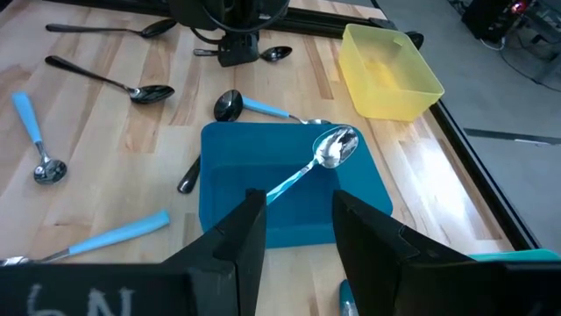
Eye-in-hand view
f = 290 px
(1) How far forward must the end effector still travel before its fingertips draw level with the blue tray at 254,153?
Solution: About 23.0 cm
(2) For the tool to point directly at the light blue handle at 156,220, does it move up or down in the camera picture?
Solution: Down
(3) how much do we shift the wrist sideways to center the fingers on the light blue handle at 156,220
Solution: Left by 13.3 cm
(4) lateral delta fingertips to the blue tray
Solution: Left by 4.0 cm
(5) how far ahead of the gripper tips is the light blue handle at 156,220 along its axis
Solution: About 14.9 cm
